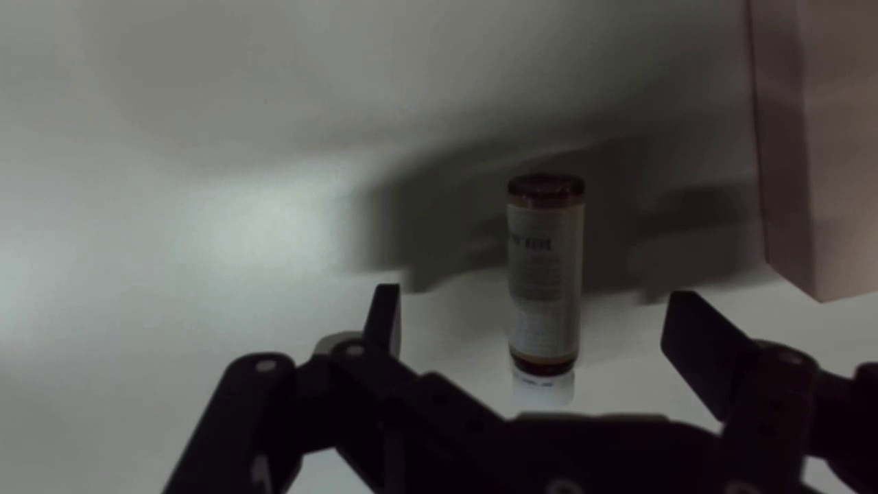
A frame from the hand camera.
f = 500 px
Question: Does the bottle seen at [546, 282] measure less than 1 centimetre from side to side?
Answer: No

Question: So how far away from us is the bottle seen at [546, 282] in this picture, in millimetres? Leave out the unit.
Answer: 155

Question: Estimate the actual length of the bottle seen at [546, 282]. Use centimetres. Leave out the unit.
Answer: 6.9

